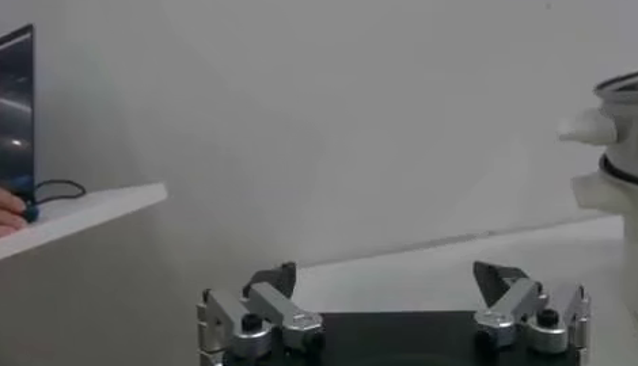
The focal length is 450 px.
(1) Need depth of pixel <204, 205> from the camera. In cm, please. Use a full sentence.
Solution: Pixel <204, 205> has a depth from the camera of 79.1 cm.
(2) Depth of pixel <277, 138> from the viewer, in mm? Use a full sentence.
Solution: The distance between the lens and pixel <277, 138> is 734 mm.
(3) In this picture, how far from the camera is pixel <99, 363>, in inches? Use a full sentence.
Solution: In camera coordinates, pixel <99, 363> has a depth of 36.5 in.
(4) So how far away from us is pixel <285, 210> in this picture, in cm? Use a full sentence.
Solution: The distance from the camera to pixel <285, 210> is 76.1 cm.
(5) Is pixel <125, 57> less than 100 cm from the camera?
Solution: Yep
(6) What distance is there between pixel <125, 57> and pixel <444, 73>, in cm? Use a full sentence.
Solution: Taking depth into account, pixel <125, 57> and pixel <444, 73> are 51.7 cm apart.
